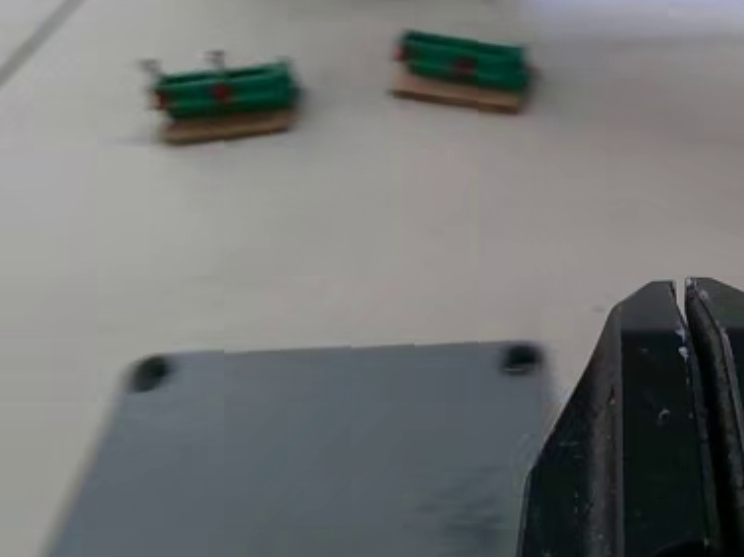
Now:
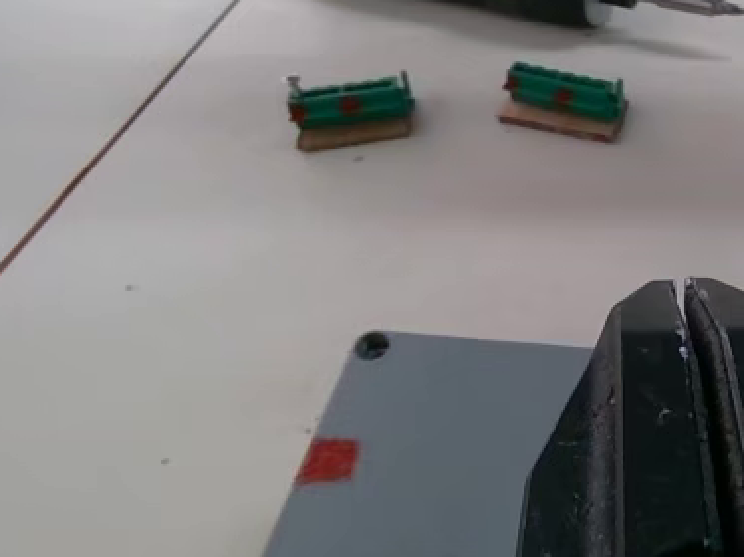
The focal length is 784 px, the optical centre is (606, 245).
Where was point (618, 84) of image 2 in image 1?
[522, 49]
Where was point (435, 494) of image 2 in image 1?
[271, 556]
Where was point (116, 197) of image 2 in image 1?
out of view
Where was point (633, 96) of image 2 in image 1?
[542, 61]
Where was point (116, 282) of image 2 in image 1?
out of view
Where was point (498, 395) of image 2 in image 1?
[358, 421]
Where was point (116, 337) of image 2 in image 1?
out of view
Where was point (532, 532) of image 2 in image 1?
on the gripper
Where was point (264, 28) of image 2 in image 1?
[128, 8]
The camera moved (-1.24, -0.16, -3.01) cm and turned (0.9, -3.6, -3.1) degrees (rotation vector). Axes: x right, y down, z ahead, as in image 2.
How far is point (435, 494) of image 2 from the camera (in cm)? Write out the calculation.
Match in image 1: (271, 556)
Lens distortion: small
Corrected for the turn = (271, 556) rotated by (-0.9, 3.6, 3.1) degrees = (310, 545)
Disparity in x = 310 - 435 = -125 px
Pixels from centre = 310 - 606 = -296 px
Depth = (focal length · move right - pixels from centre · move ahead) / disparity = (784 · (-1.24) - (-296) · (-3.01)) / (-125) = (-972.16 - 890.96) / (-125) = -1863.12 / (-125) = 14.9 cm
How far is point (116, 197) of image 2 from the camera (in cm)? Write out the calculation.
Match in image 1: out of view, so can't triangulate
Depth by eye ≈ 28.6 cm
